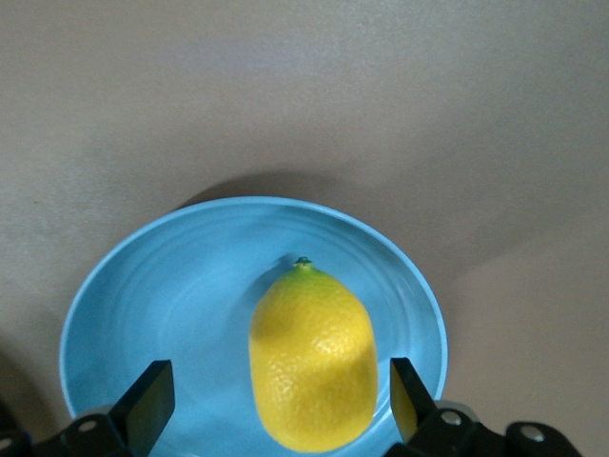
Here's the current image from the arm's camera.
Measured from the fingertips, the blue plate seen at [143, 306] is 4 inches away.
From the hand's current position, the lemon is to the right.
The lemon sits 6 inches from the camera.
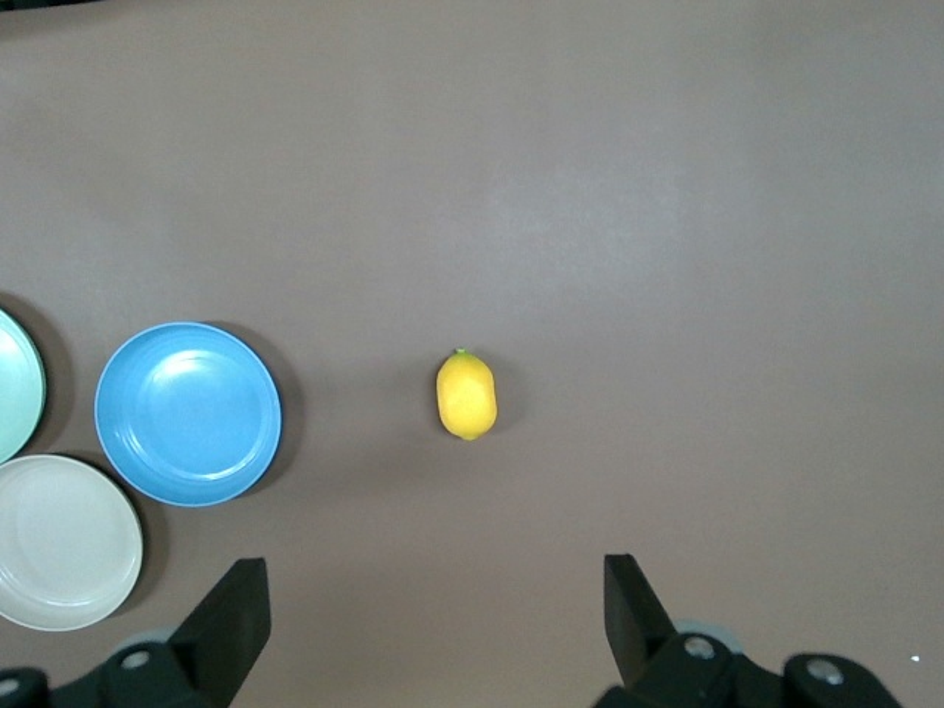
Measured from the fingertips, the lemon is 16 inches away.
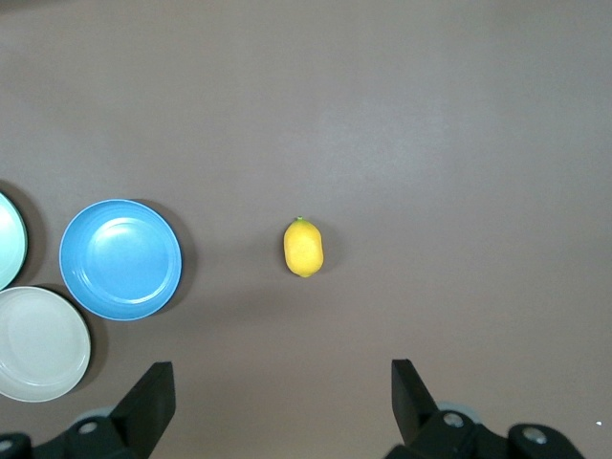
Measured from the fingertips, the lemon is 15 inches away.
